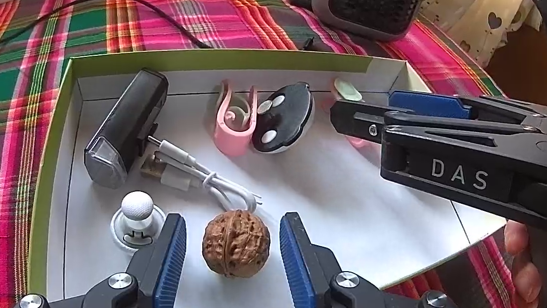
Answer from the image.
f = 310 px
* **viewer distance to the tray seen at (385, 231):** 6 in
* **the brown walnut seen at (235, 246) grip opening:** 1 in
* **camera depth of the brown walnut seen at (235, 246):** 5 in
